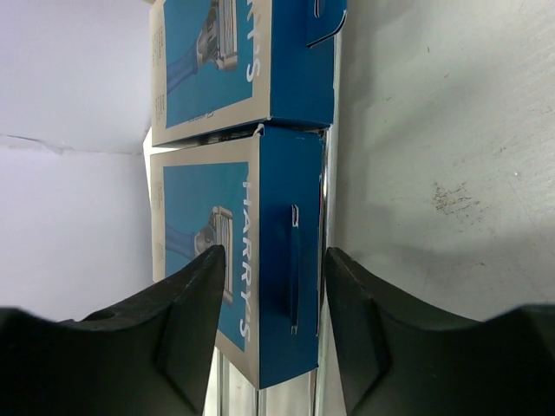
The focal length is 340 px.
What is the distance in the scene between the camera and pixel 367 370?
7.9 centimetres

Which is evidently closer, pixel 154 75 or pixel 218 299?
pixel 218 299

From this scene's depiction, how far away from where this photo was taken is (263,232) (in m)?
0.143

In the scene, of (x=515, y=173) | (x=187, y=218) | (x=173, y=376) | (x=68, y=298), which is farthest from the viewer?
(x=68, y=298)

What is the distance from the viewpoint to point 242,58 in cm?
15.1

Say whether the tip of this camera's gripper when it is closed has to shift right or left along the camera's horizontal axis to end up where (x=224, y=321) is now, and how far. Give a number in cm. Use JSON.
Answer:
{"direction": "left", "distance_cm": 2.4}

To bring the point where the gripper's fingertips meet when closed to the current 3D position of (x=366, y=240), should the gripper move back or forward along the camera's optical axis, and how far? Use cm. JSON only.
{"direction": "forward", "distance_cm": 3.1}

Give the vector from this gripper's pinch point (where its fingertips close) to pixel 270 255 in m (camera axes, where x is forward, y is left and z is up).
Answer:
(-0.004, -0.001, -0.002)

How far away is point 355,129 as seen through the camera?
7.22 inches

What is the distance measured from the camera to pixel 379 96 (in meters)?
0.169

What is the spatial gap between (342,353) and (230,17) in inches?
5.98

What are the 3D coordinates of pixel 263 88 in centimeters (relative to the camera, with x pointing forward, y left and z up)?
(13.6, 0.5, 4.7)

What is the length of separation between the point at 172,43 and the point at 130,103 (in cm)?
28.4

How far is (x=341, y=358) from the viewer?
0.113 metres

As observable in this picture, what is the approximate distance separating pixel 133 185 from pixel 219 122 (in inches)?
18.90

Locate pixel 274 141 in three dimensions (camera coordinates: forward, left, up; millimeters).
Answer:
(142, 1, 27)

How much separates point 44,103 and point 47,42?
112mm

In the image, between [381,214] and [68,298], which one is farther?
[68,298]

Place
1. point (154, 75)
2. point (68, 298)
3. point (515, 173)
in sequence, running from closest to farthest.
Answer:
point (515, 173)
point (154, 75)
point (68, 298)

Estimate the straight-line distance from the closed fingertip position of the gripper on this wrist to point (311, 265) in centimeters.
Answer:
2.2

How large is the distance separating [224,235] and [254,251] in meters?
0.034

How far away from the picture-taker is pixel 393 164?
16.4 cm

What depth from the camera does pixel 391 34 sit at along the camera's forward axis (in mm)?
162

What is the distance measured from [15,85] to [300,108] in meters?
0.430

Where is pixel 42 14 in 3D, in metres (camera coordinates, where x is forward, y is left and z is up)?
(0.336, 0.232, 0.192)

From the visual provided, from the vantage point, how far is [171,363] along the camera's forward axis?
0.080 metres

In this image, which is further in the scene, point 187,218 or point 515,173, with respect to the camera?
point 187,218
